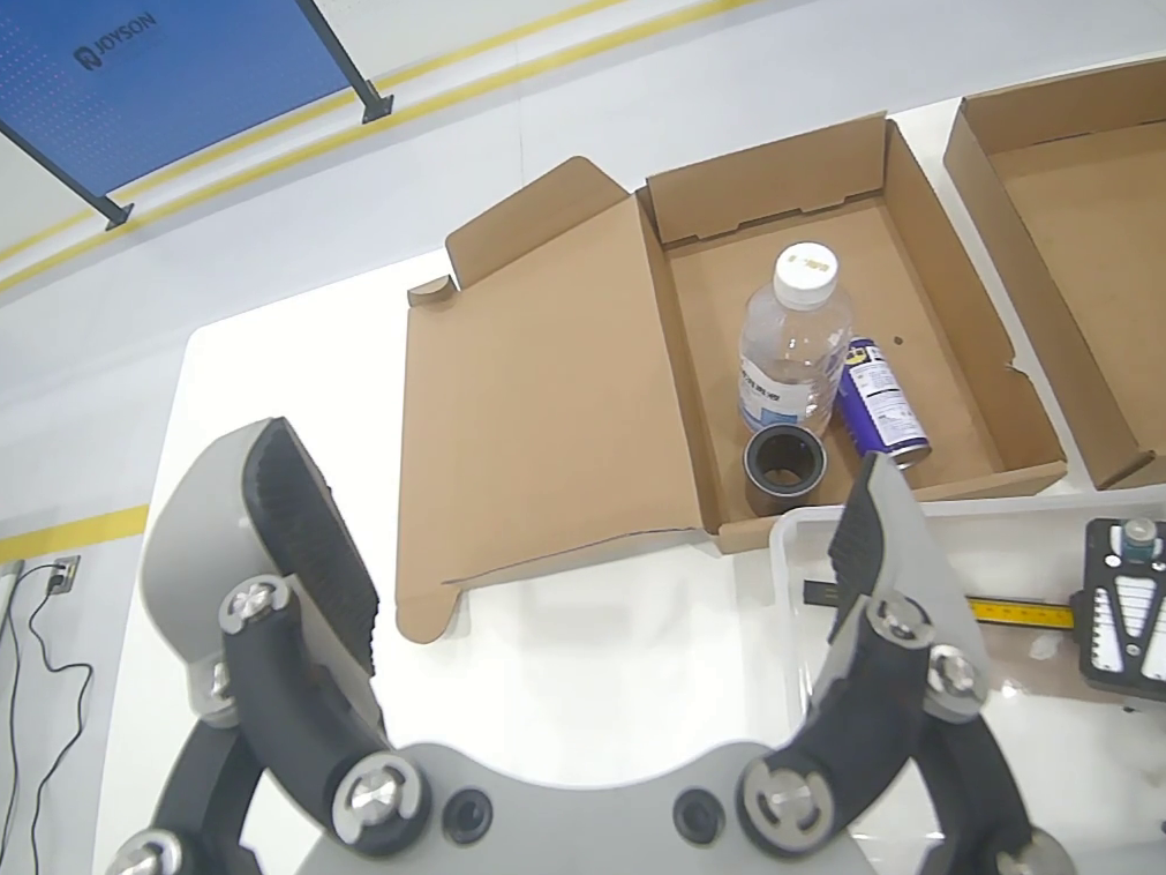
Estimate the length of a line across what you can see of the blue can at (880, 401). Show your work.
True span ≈ 4.4 cm
Edges: (843, 422), (902, 390)
Apparent span = √((902 − 843)² + (422 − 390)²) = 67 px
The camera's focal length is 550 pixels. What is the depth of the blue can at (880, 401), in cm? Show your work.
Depth = focal length × true span ÷ apparent span = 550 × 4.4 ÷ 67 = 36.1 cm
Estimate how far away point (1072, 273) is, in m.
0.41
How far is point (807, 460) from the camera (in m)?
0.35
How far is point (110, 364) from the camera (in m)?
2.11
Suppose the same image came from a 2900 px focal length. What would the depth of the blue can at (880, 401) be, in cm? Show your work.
Depth = focal length × true span ÷ apparent span = 2900 × 4.4 ÷ 67 = 190.4 cm
